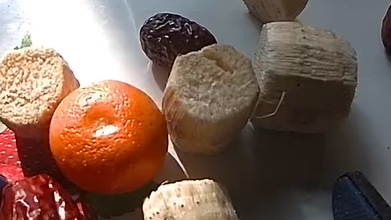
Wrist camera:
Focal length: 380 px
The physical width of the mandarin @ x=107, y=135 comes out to 3.1 centimeters.
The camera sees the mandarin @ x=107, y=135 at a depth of 9.3 centimeters.
